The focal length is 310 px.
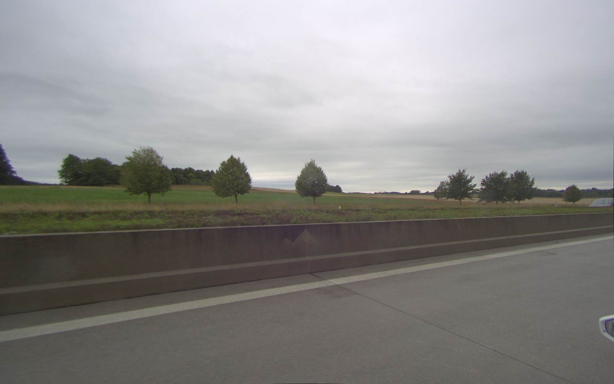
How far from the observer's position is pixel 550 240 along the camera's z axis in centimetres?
1084

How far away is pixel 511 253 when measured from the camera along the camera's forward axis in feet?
27.1

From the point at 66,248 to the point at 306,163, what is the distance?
40.7 metres

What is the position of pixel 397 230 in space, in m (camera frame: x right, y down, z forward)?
(2.11, 0.83, 7.48)

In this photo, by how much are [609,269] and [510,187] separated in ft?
233

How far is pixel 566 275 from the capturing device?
609cm

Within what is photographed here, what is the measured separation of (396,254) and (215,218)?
13.5 ft

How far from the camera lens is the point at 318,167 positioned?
44.4 metres

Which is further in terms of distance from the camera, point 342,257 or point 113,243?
point 342,257

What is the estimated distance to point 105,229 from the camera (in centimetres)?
470

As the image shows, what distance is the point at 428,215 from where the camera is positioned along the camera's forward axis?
8595mm

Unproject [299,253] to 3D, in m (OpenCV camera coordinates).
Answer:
(-0.18, 1.08, 6.02)

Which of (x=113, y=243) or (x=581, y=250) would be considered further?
(x=581, y=250)

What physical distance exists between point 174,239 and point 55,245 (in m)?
1.45

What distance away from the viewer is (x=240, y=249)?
537cm

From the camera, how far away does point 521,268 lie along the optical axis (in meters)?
6.44

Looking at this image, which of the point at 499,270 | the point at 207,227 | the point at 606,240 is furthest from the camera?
the point at 606,240

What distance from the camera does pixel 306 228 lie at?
6.15 meters

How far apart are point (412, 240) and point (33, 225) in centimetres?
730

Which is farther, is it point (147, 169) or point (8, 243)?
point (147, 169)

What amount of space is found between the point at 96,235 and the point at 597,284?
26.1ft

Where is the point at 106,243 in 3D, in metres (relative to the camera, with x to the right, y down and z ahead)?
(-2.83, 0.65, 4.38)

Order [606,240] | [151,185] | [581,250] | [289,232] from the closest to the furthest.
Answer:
[289,232] < [581,250] < [606,240] < [151,185]
